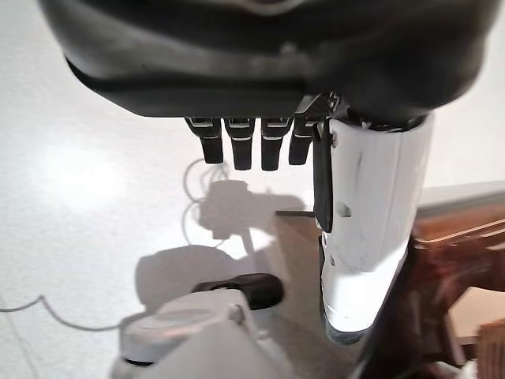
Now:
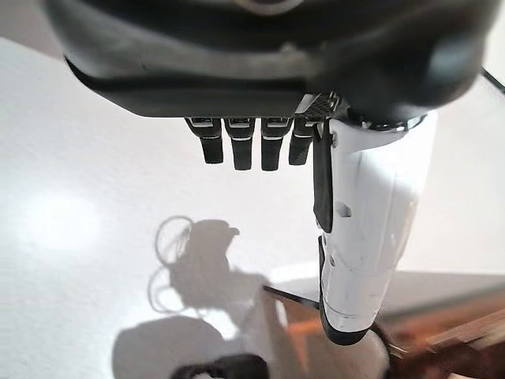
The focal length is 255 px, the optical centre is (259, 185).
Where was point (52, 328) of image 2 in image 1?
[76, 254]
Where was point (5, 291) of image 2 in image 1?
[26, 223]
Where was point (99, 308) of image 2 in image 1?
[116, 235]
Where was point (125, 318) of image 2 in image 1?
[143, 244]
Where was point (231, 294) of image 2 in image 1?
[244, 220]
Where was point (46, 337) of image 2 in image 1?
[71, 262]
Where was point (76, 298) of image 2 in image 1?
[94, 227]
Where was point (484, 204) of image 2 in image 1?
out of view
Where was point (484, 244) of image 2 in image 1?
out of view
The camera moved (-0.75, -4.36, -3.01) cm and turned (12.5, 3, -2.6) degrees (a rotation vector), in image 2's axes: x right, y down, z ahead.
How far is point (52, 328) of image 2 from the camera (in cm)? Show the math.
Same point in image 1: (76, 254)
Lens distortion: small
Corrected for the turn = (76, 254) rotated by (-12.5, -3, 2.6) degrees = (33, 313)
Shift in x = 33 - 52 = -19 px
Pixels from centre = 33 - 259 = -226 px
Depth = (focal length * move right - pixels from centre * move ahead) / shift = (255 * (-0.75) - (-226) * (-3.01)) / (-19) = (-191.25 - 680.26) / (-19) = -871.51 / (-19) = 45.9 cm
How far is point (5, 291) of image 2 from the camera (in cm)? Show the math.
Same point in image 1: (26, 223)
Lens distortion: small
Corrected for the turn = (26, 223) rotated by (-12.5, -3, 2.6) degrees = (-17, 274)
Shift in x = -17 - 5 = -22 px
Pixels from centre = -17 - 259 = -276 px
Depth = (focal length * move right - pixels from centre * move ahead) / shift = (255 * (-0.75) - (-276) * (-3.01)) / (-22) = (-191.25 - 830.76) / (-22) = -1022.01 / (-22) = 46.5 cm
